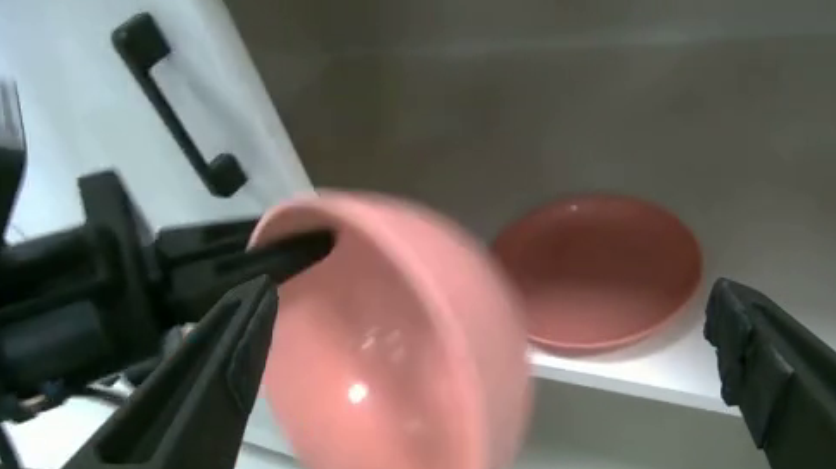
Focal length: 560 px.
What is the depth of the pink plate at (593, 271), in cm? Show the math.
True size ≈ 12.9 cm
Endpoints: (525, 300), (691, 232)
Size in the image = √((691 - 525)² + (300 - 232)²) = 179 px
Depth = focal length · true size / size in the image = 560 · 12.9 / 179 = 40.4 cm
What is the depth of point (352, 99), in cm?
70.2
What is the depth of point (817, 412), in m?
0.084
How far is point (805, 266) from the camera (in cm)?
38.2
